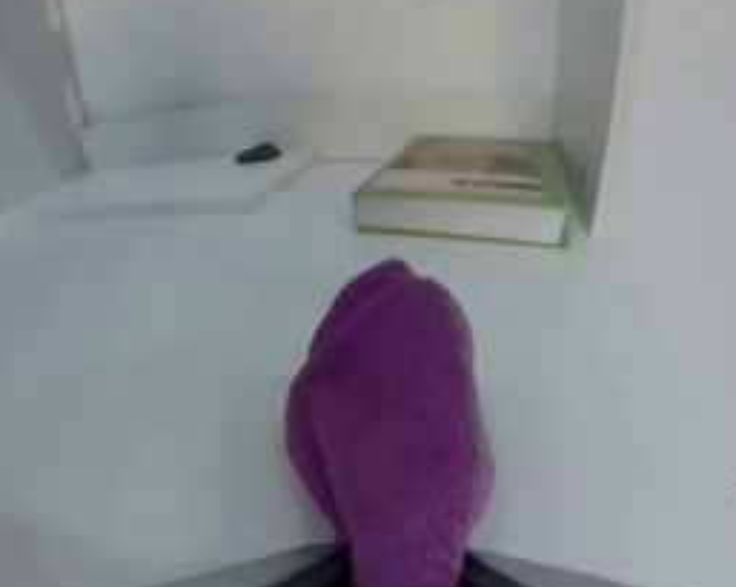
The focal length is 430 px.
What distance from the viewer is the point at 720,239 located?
0.505 m

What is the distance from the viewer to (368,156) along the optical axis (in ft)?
1.768

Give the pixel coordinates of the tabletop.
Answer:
(4, 367)

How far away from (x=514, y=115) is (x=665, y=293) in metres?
0.359

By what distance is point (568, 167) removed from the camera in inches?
15.42

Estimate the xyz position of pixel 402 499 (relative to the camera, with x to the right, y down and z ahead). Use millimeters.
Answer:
(7, 47, 92)

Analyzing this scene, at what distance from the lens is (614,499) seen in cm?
12.4

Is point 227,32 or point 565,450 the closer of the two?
point 565,450

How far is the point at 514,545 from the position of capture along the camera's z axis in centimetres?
11.6

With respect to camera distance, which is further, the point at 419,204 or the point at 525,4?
the point at 525,4

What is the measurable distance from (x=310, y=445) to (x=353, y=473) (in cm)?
1.9

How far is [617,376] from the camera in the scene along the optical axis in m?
0.175

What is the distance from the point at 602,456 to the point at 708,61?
1.769 ft

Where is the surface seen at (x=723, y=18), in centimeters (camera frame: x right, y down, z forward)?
(40.6, -33.8, 37.2)

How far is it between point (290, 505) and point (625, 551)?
113 millimetres

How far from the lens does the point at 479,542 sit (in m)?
0.119

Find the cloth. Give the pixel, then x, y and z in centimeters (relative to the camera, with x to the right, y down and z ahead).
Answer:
[388,430], at (0.4, 3.2, 9.9)

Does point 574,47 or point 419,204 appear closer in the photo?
point 419,204

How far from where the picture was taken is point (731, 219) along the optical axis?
0.486 metres
